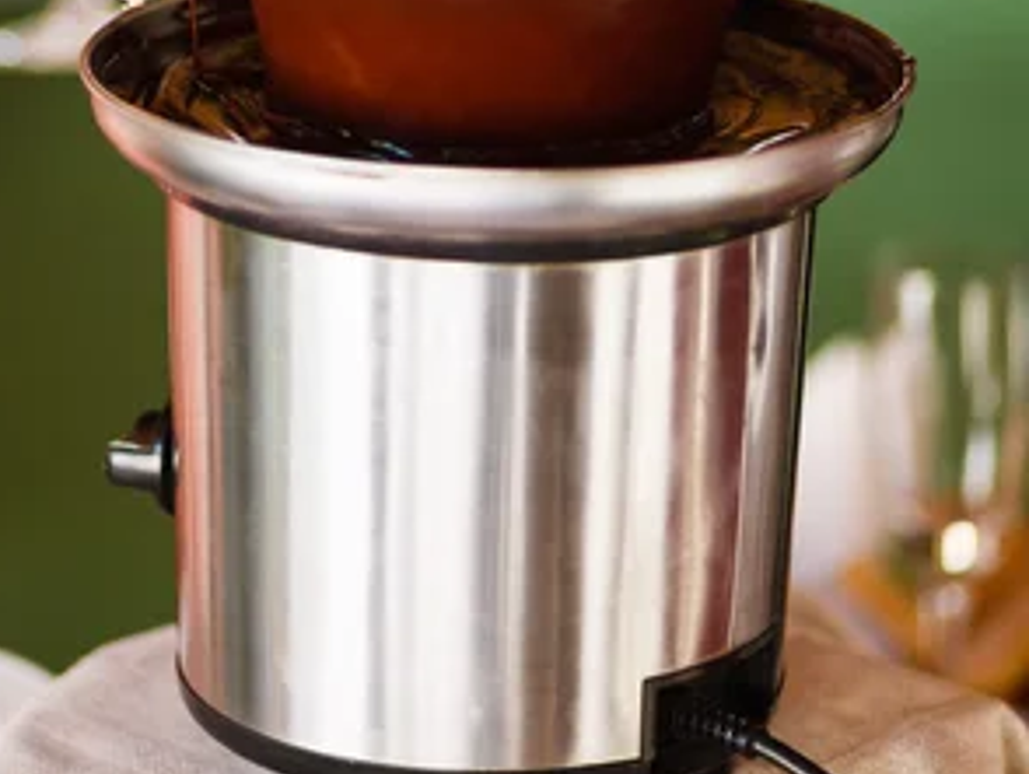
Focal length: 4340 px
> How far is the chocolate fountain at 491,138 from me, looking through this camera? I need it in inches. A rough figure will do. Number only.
39
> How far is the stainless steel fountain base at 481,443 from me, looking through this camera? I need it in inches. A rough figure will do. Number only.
38
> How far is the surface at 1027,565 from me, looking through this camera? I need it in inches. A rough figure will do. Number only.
59
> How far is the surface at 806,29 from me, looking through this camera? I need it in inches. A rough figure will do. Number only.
43
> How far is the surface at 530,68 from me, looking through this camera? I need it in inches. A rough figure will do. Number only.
38
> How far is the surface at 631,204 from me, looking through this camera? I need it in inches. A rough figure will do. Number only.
37
